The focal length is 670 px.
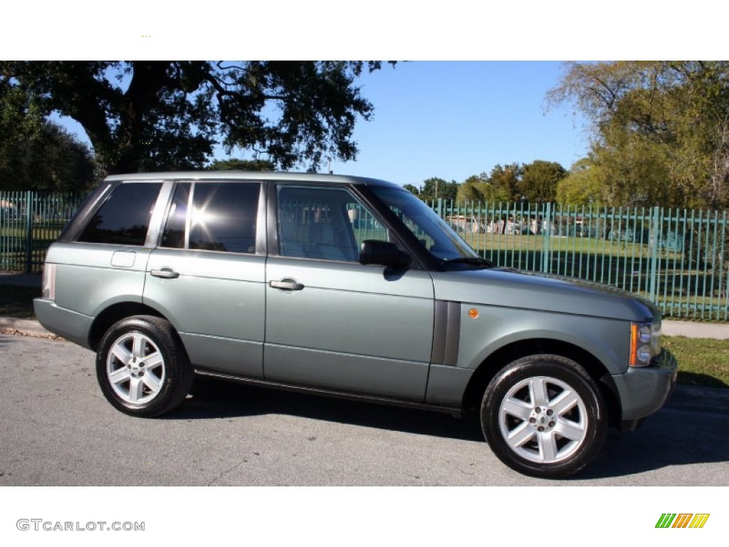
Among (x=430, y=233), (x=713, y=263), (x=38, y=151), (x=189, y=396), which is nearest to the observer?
(x=430, y=233)

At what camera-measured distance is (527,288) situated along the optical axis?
174 inches

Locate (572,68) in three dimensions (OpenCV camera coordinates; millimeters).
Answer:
(8868, -8747, 28531)

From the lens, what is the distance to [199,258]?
5.09m

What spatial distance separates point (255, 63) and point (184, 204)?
42.7ft

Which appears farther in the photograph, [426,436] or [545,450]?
[426,436]

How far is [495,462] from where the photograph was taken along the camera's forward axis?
465cm

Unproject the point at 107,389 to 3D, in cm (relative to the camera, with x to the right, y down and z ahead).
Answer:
(-206, 92, 535)

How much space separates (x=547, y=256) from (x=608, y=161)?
14.1 m

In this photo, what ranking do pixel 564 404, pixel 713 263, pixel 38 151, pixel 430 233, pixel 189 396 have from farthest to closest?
pixel 38 151 → pixel 713 263 → pixel 189 396 → pixel 430 233 → pixel 564 404

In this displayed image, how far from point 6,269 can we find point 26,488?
14350 millimetres

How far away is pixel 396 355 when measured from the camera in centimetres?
454

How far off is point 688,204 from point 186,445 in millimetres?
20287

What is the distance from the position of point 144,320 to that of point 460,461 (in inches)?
103

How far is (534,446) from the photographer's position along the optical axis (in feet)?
14.5

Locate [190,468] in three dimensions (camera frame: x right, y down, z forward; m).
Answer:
(-1.12, 1.25, 4.30)

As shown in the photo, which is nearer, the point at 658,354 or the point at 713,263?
the point at 658,354

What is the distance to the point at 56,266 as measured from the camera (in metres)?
5.59

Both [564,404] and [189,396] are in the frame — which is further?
[189,396]

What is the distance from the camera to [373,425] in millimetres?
5379

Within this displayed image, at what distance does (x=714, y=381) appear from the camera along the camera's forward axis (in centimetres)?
684

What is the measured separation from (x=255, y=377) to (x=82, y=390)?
2.12 metres

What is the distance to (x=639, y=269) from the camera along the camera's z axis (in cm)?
1224
